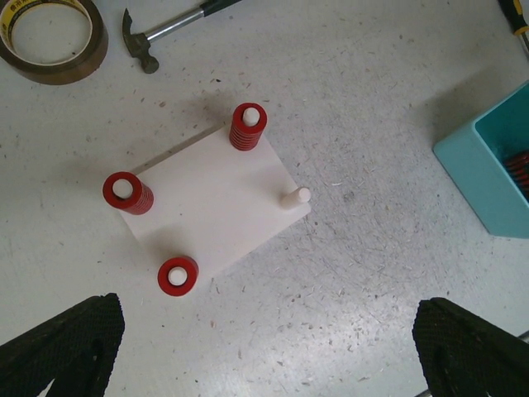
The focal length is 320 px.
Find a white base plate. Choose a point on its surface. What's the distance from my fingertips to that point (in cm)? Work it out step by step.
Where the fingertips would meet: pixel (272, 315), depth ~ 9.5 cm
White base plate: pixel (216, 210), depth ~ 31.2 cm
Forward = object depth - fingertip depth = 31.2 - 9.5 = 21.7 cm
Right of the fingertips ~ -5.2 cm
Down from the fingertips ~ -2.6 cm
Straight-line distance = sqrt(forward**2 + right**2 + down**2) = sqrt(21.7**2 + (-5.2)**2 + (-2.6)**2) = 22.5 cm
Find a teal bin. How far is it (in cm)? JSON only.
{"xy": [473, 155], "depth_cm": 32.4}
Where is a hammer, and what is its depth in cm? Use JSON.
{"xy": [138, 43], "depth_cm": 32.1}
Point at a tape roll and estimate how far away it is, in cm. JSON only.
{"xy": [67, 72], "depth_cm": 30.3}
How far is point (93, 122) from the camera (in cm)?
31.6
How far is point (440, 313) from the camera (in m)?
0.086
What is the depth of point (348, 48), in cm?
38.2
